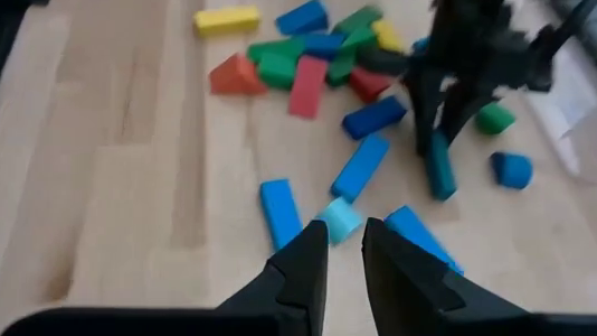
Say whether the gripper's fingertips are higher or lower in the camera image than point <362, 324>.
The gripper's fingertips are higher in the camera image.
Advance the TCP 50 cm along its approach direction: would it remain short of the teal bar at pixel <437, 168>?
No.
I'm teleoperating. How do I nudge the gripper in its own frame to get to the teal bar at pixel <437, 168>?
Using the gripper's own axes, the move from the fingertips to the teal bar at pixel <437, 168> is 4.2 in to the right, 2.6 in down and 9.1 in forward.
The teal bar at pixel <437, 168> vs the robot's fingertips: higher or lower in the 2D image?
The teal bar at pixel <437, 168> is higher in the 2D image.
